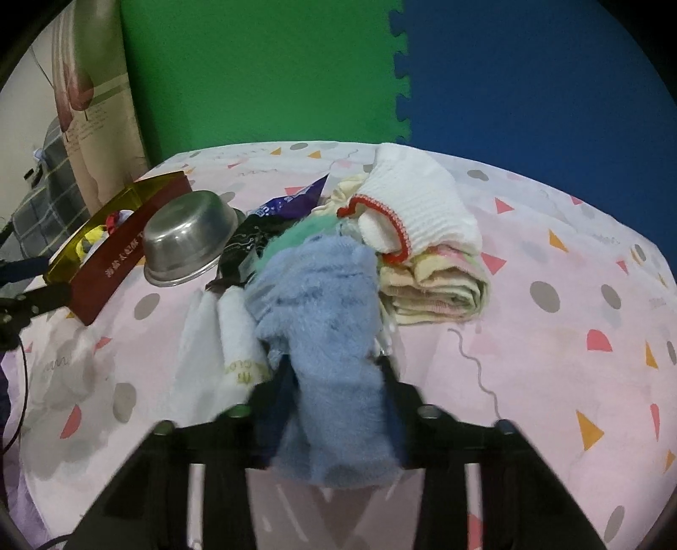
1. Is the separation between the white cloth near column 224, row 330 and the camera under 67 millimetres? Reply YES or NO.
NO
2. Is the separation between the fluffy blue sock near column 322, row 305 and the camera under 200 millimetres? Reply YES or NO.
YES
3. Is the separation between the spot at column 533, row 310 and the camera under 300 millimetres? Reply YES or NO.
YES
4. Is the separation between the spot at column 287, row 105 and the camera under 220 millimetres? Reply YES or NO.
NO
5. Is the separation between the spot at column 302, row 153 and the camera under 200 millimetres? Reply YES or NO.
NO
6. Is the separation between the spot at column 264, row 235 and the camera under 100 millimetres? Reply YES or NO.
NO
